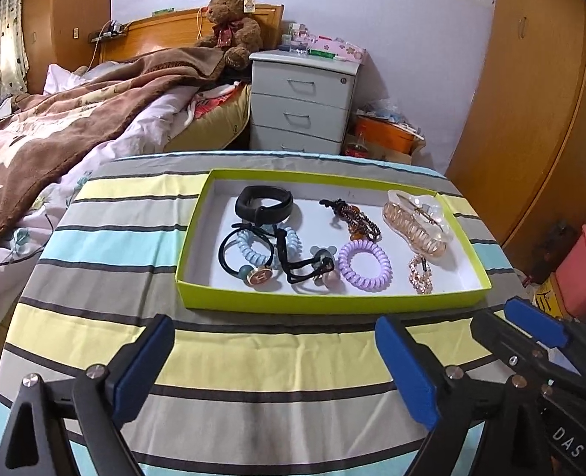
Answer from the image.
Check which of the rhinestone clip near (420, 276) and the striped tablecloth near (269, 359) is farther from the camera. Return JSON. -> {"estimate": "rhinestone clip"}
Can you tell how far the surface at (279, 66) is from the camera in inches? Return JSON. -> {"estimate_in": 32.4}
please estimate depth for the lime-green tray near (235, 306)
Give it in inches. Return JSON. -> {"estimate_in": 7.2}
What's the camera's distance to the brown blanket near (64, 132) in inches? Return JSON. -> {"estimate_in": 20.6}
